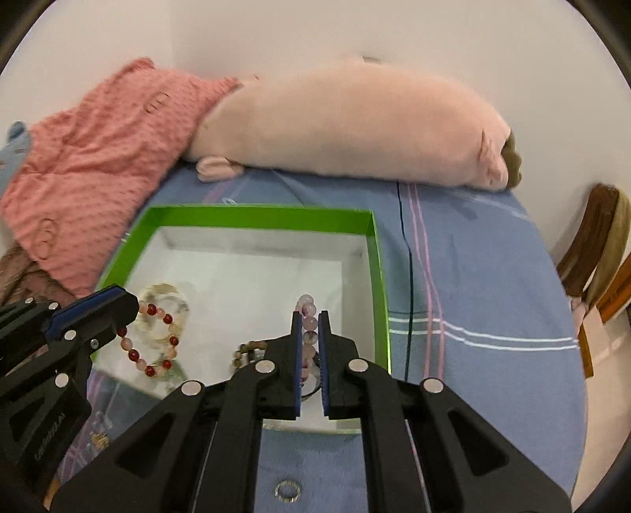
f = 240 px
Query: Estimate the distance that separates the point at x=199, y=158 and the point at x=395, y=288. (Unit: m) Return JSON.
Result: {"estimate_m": 0.429}
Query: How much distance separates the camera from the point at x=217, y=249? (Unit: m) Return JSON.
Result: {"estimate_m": 0.300}
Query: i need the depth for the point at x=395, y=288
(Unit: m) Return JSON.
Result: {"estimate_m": 0.263}
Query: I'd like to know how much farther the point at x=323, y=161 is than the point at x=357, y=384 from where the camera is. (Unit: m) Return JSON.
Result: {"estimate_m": 0.299}
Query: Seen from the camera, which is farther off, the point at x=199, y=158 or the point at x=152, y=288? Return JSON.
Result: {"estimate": "point at x=199, y=158"}
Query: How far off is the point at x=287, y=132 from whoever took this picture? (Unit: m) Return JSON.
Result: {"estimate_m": 0.355}
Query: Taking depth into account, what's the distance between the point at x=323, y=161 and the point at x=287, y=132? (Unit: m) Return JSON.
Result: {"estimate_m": 0.077}
